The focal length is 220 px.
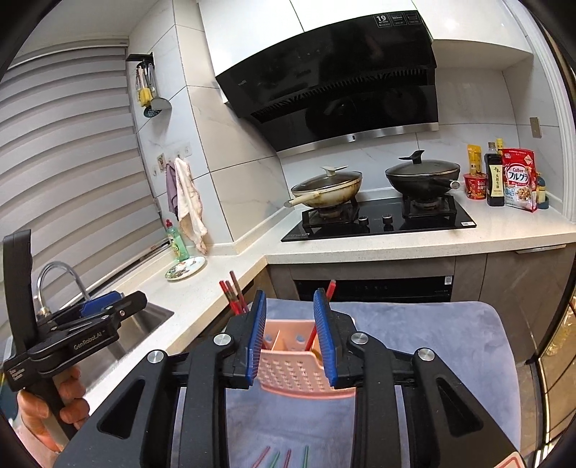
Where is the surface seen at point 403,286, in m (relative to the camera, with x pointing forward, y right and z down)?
(0.665, 0.380, 0.146)

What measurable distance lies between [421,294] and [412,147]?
731mm

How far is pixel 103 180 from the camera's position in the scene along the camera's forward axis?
2.470 feet

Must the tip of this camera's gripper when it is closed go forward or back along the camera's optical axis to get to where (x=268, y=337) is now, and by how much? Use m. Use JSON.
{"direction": "forward", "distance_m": 0.233}

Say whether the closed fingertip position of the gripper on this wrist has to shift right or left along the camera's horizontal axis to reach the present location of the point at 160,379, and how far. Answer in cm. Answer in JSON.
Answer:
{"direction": "left", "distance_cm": 4.4}

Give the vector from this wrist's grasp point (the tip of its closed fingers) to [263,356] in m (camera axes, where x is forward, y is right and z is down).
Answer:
(0.167, -0.039, 0.131)

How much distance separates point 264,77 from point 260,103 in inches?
5.16

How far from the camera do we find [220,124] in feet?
2.75

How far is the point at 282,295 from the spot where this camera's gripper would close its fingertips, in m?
0.81

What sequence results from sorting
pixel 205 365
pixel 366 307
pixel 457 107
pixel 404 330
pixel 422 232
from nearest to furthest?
pixel 205 365 → pixel 404 330 → pixel 366 307 → pixel 422 232 → pixel 457 107

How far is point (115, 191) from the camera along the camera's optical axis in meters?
0.82

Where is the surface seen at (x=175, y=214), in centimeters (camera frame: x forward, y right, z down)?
(89.0, -50.0, -12.2)

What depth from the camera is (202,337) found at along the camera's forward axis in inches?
21.82

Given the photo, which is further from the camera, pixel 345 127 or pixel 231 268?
pixel 345 127

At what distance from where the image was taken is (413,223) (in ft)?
2.33

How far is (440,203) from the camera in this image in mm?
754

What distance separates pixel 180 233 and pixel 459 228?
1.19 m

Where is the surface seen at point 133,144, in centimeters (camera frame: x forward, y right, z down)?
(88.4, -82.7, -51.6)

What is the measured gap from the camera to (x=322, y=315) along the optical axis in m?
0.10

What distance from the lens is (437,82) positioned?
2.299 feet

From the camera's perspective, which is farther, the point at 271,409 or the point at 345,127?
the point at 345,127

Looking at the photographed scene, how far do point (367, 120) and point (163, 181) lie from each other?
101.7cm

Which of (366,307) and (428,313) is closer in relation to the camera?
(428,313)

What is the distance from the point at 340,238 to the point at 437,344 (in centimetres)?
51.6

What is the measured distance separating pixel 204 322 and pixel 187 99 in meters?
0.82

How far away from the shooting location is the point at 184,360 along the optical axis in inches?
2.80

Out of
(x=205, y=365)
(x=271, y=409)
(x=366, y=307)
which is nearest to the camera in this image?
(x=205, y=365)
